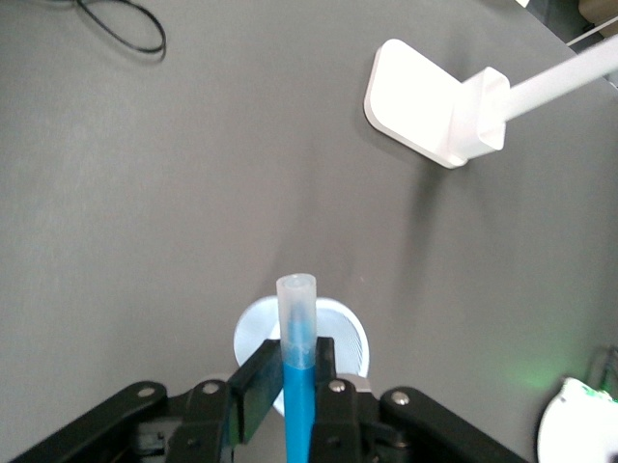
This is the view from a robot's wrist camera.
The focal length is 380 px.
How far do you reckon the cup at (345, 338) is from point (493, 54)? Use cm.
51.5cm

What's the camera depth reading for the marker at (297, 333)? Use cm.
14.1cm

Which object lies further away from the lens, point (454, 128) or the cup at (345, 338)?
point (454, 128)

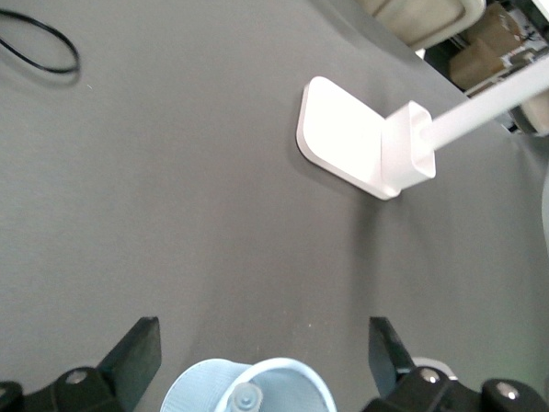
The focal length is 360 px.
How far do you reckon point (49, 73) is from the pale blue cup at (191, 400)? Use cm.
27.2cm

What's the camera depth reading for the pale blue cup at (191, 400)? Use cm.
25.3cm

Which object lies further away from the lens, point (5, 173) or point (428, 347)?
point (428, 347)

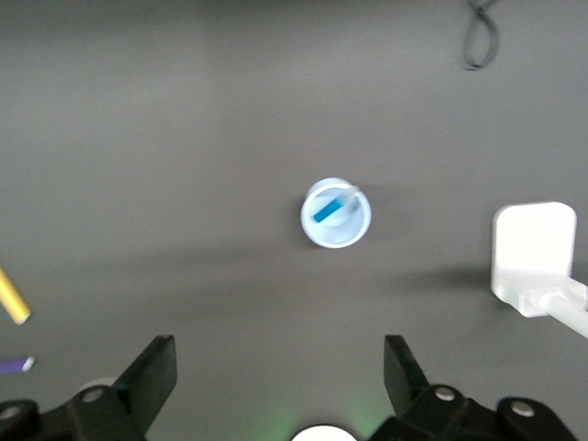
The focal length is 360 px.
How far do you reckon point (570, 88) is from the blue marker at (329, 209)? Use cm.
40.6cm

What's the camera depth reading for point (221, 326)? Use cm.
63.9cm

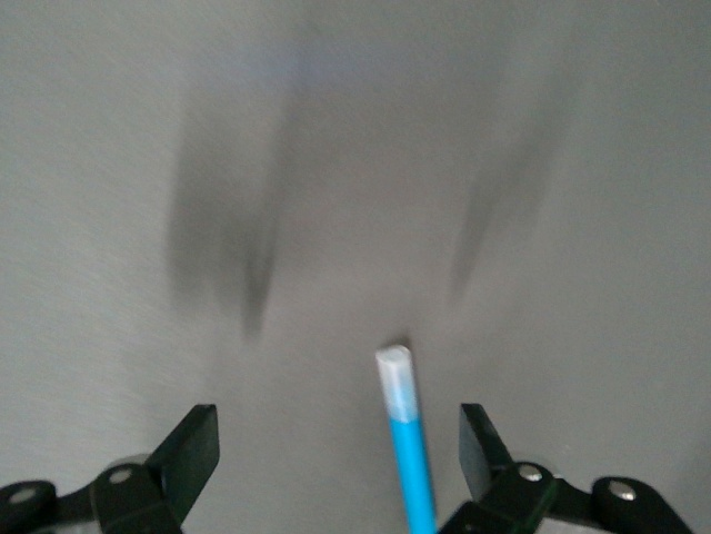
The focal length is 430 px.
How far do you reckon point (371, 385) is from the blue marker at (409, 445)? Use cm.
3.6cm

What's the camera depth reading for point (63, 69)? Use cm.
13.9cm

